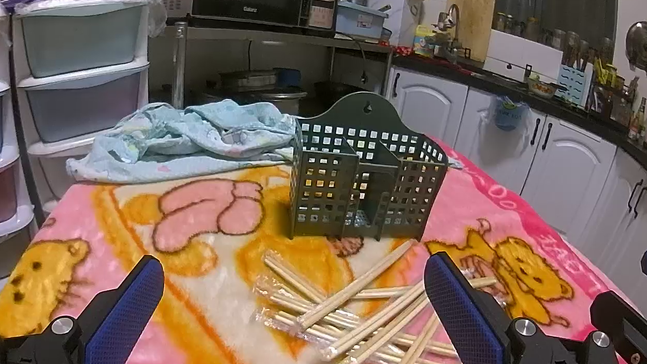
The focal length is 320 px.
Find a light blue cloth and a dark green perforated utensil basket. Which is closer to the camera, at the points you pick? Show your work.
Light blue cloth: at (161, 141), depth ≈ 47.1 cm
Dark green perforated utensil basket: at (365, 177), depth ≈ 35.4 cm
Comparison: 35.4 < 47.1
Closer to the camera: dark green perforated utensil basket
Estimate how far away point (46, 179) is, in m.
0.629
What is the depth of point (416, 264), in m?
0.337
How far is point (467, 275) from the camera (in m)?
0.321
